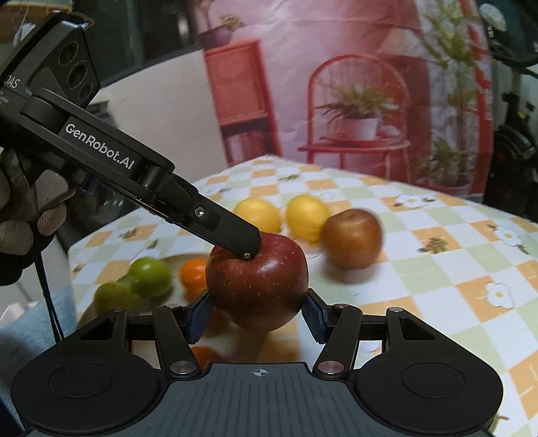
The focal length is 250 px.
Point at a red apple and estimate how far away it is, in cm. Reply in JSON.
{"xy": [262, 291], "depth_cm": 11.5}
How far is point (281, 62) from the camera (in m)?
0.72
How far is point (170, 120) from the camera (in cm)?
114.0
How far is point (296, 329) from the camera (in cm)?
19.9
